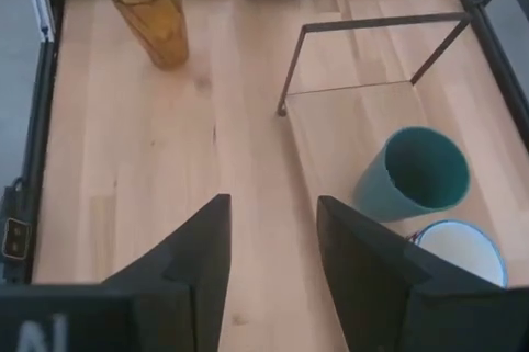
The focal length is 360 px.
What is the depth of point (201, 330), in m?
0.068
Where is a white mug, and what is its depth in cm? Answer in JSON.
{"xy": [451, 239], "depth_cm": 32.6}
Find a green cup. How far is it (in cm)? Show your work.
Position in the image: (413, 184)
Edge pixels: (357, 183), (465, 160)
Apparent size = √((465 - 357)² + (183 - 160)²) = 110 px
Real size ≈ 11.2 cm
Distance from the camera = focal length × real size / apparent size = 360 × 11.2 / 110 = 36.7 cm
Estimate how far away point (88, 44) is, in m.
0.557
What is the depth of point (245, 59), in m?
0.569
